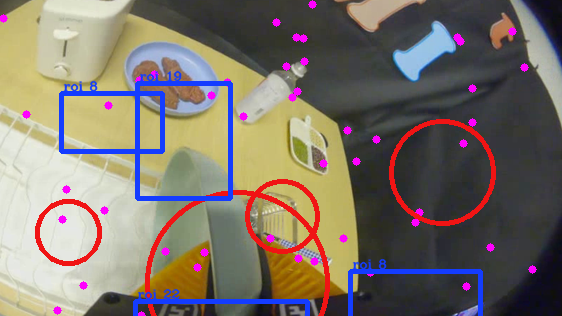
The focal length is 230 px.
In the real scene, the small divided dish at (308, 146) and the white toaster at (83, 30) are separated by 58.3 centimetres, point to point.
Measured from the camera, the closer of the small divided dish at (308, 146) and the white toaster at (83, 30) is the white toaster.
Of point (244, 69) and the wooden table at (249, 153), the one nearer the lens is the wooden table at (249, 153).
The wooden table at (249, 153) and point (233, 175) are 7.7 centimetres apart.
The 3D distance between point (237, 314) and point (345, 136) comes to 99.3 centimetres.
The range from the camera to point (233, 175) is 43.8 centimetres.
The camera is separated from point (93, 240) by 21.0 centimetres.
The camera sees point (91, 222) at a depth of 21.7 centimetres.
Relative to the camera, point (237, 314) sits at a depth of 7.3 centimetres.
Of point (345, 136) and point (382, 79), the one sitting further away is point (345, 136).
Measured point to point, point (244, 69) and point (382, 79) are 50.5 centimetres apart.
